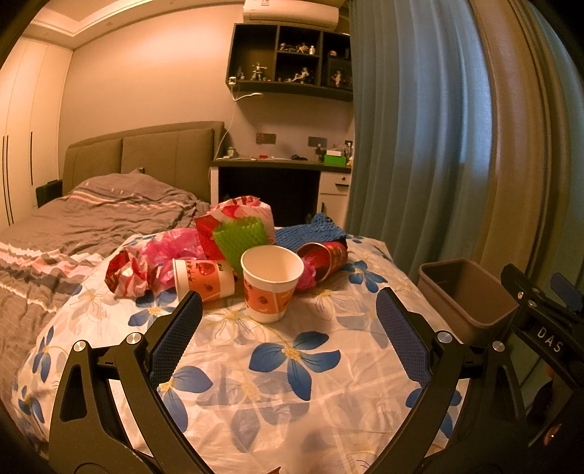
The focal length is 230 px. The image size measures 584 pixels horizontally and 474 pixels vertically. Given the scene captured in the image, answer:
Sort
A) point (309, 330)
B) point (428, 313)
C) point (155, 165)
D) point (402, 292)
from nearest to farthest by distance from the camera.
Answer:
point (309, 330) < point (428, 313) < point (402, 292) < point (155, 165)

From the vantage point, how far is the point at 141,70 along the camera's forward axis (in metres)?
1.328

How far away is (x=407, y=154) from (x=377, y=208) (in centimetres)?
35.0

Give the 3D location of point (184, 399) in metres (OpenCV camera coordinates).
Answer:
(-0.102, 0.162, 0.152)

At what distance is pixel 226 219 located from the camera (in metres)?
0.259

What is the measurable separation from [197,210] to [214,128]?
750mm

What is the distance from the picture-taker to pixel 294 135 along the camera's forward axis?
5.996 feet

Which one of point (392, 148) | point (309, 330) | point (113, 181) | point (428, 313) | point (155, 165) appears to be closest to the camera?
point (309, 330)

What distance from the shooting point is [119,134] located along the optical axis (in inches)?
57.42

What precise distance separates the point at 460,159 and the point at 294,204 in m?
1.208

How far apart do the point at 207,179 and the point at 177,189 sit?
0.804 ft

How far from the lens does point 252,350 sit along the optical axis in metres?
0.223

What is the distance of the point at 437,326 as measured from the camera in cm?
28.9

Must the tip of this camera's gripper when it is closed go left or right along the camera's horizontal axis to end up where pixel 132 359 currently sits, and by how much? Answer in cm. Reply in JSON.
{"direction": "left", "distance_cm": 5.2}

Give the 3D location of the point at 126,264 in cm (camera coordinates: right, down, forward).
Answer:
(-25.2, 5.0, 27.4)

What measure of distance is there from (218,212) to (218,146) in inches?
61.42

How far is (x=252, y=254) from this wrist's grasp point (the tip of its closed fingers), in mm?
138

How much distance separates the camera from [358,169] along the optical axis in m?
1.292

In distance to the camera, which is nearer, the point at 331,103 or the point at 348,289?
the point at 348,289

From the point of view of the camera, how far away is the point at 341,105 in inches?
68.98

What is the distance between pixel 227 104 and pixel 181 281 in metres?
1.842

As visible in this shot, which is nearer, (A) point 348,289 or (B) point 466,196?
(A) point 348,289

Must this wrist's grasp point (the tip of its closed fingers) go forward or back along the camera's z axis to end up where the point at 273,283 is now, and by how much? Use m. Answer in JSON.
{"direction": "forward", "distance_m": 0.092}

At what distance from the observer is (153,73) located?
1.371 meters

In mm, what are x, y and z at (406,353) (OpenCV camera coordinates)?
(47, 49, 71)

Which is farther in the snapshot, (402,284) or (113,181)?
(113,181)

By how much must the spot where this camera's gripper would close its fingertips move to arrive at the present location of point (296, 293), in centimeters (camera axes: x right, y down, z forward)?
(1.2, 5.7, 19.6)
